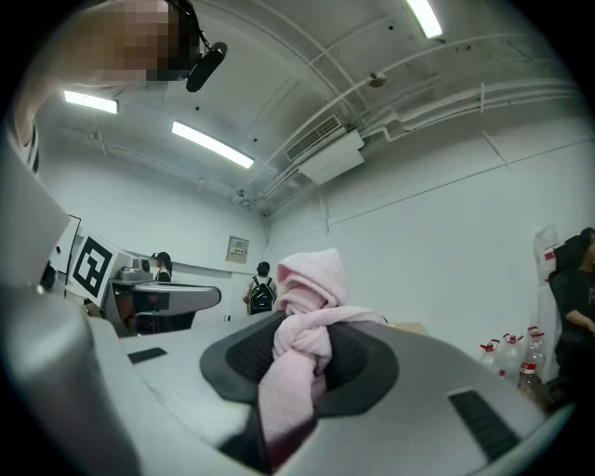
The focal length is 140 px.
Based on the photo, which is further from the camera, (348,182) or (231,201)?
(231,201)

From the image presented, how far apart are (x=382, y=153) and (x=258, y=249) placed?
316.1 cm

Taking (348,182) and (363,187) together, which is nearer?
(363,187)

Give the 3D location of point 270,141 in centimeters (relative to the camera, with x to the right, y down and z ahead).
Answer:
(-50.8, -167.7, 211.8)

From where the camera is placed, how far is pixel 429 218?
124.7 centimetres

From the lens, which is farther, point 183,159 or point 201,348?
point 183,159

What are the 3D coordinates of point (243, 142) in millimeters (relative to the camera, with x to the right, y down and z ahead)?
(-960, -1643, 2031)

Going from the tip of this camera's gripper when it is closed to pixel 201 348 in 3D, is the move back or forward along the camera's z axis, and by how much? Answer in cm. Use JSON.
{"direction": "back", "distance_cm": 5.6}

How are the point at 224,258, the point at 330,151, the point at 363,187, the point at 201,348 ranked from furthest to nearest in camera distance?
the point at 224,258
the point at 363,187
the point at 330,151
the point at 201,348

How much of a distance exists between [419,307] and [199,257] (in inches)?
136.01

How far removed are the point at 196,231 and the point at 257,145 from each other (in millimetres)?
2012

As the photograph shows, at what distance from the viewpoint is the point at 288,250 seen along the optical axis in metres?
2.84

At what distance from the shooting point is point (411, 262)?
1.31m

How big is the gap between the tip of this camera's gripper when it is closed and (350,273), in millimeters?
1889

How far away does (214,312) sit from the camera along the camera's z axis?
7.756ft

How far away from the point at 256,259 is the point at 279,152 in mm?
2334

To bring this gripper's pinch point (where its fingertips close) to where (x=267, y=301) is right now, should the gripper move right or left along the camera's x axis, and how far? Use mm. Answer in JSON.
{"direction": "left", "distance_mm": 460}

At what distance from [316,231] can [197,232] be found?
7.607 feet

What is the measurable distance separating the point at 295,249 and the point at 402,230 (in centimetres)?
183.0

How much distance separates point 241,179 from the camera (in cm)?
275.2

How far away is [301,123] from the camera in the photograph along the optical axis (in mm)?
1831

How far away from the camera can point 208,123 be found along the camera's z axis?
66.35 inches

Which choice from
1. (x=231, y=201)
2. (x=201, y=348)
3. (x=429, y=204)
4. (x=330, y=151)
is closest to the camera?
(x=201, y=348)

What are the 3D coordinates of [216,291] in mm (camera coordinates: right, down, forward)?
(-113, 71, 168)

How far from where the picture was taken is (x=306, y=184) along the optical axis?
2765mm

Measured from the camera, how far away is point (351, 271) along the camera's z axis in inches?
71.11

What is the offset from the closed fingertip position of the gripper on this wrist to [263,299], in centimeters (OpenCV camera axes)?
(-51.2, 82.2, 180.2)
